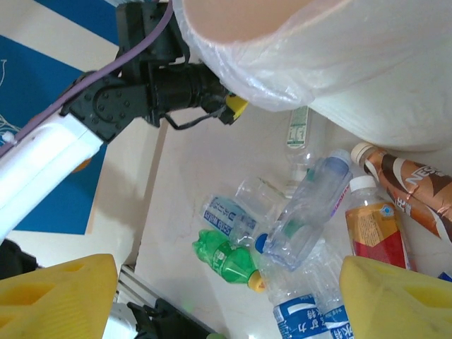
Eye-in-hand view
**Would the green bottle be described as being to the right of the gripper?**
Yes.

**Would moving right or moving left take the gripper toward the yellow cap at (256, 285)?**
Right.

